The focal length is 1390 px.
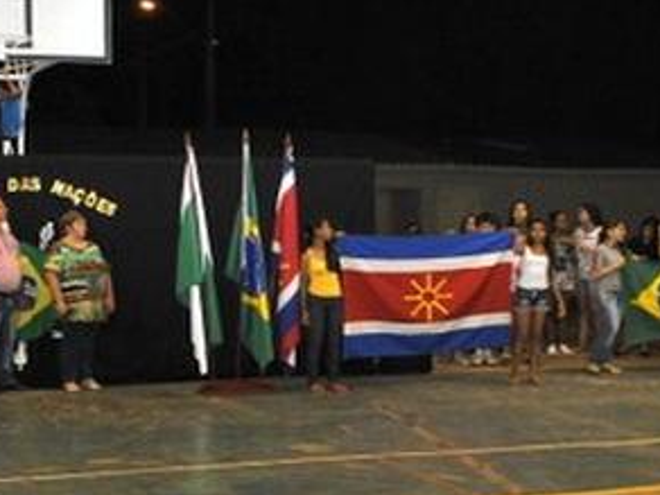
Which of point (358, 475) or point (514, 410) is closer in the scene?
point (358, 475)

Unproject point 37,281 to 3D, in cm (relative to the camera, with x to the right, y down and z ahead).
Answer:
(-274, 32, 1303)

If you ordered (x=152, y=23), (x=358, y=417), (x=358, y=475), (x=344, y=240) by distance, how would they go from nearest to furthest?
1. (x=358, y=475)
2. (x=358, y=417)
3. (x=344, y=240)
4. (x=152, y=23)

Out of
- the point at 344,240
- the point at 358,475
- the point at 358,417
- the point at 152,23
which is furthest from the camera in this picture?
the point at 152,23

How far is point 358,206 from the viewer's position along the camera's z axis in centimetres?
1450

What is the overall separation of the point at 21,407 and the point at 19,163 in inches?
97.5

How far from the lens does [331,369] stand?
43.0 feet

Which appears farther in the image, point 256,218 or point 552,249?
point 552,249

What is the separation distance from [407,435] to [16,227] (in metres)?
4.59

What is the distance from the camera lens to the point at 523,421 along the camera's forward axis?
11427 millimetres

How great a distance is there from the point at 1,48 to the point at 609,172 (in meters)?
19.6

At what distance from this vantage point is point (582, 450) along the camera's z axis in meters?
10.2

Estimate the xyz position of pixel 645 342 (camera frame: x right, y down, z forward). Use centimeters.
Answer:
(361, 109, 1591)

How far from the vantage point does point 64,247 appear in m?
12.7

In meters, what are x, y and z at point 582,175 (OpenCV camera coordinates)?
(5.66, -1.62, 31.23)

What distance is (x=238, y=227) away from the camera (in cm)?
1331

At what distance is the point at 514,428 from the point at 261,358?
297 cm

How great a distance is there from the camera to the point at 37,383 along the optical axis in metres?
13.2

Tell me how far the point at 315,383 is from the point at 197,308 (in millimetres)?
1342

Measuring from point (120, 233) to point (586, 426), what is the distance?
4924mm

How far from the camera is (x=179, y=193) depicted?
13.7 m

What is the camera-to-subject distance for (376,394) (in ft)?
42.3

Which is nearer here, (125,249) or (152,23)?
(125,249)
